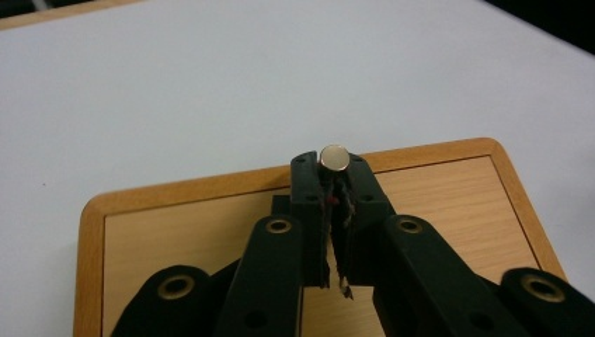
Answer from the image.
How far away from the viewer does point (24, 131) sit, in centimeters? A rough figure will do. Answer in a sentence. It's 19 centimetres away.
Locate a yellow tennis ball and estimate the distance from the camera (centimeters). I can't tell, because I don't see any yellow tennis ball.
How far is point (284, 47) away from point (108, 87), in centimeters? A rough figure will do. Tell me briefly. Straight line: 14 centimetres.
What's the 3D distance the small silver round-headed pin at (334, 159) to point (557, 58), in centimeters? A rough figure will do. Answer in a sentence. The distance is about 33 centimetres.
Find the tray. Give the pixel, then the depth in centimeters. (434, 204), 11 centimetres
